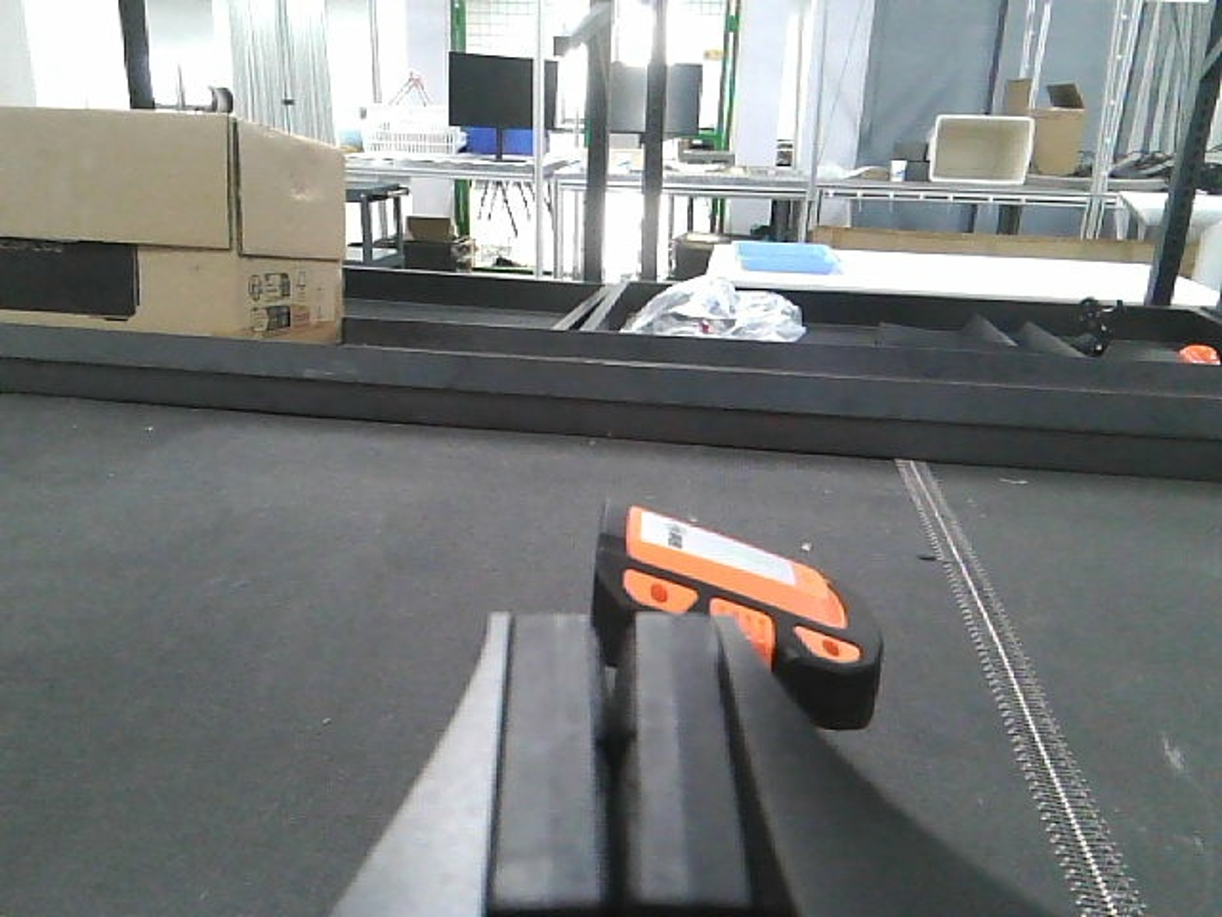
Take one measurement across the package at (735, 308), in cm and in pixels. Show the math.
Actual size ≈ 27.5 cm
Edges: (649, 303), (800, 312)
Size in pixels = √((800 - 649)² + (312 - 303)²) = 151 px
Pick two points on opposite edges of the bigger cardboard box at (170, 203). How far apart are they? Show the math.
Actual size ≈ 22.2 cm
Edges: (166, 330), (174, 113)
Size in pixels = √((174 - 166)² + (330 - 113)²) = 217 px
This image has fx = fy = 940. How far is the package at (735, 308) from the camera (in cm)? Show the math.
Distance from the camera = focal length · actual size / size in pixels = 940 · 27.5 / 151 = 171.2 cm
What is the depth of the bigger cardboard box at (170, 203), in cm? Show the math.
Distance from the camera = focal length · actual size / size in pixels = 940 · 22.2 / 217 = 96.2 cm
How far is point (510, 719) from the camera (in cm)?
9.8
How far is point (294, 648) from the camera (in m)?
0.59
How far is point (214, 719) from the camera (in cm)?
52.1
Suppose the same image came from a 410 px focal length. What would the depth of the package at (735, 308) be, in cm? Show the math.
Distance from the camera = focal length · actual size / size in pixels = 410 · 27.5 / 151 = 74.7 cm
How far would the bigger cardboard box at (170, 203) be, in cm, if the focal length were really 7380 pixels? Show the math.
Distance from the camera = focal length · actual size / size in pixels = 7380 · 22.2 / 217 = 755.0 cm
